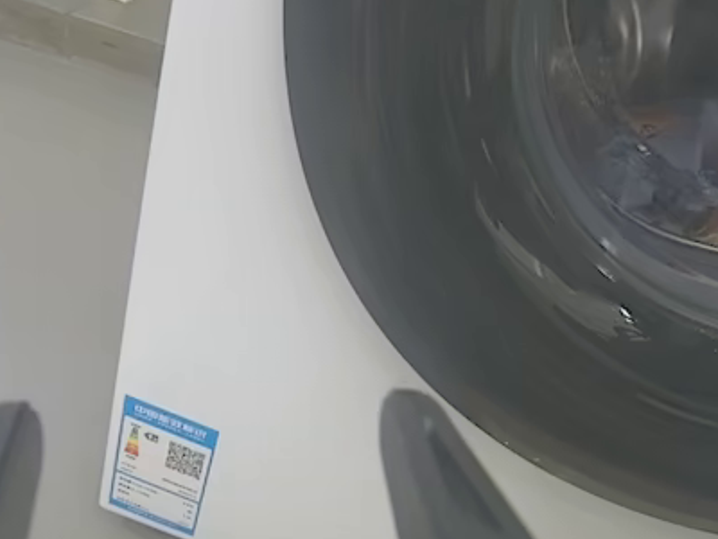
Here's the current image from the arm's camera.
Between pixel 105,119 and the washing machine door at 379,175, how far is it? ~72.2 centimeters
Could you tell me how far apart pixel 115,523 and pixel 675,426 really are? ~38.0 centimeters
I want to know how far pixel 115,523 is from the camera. ~61.1 centimeters
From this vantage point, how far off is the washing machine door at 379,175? ~39.2 centimeters
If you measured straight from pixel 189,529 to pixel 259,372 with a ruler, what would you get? ~15.7 centimeters
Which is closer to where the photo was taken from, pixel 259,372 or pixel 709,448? pixel 709,448
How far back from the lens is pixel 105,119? ~102.7 centimeters
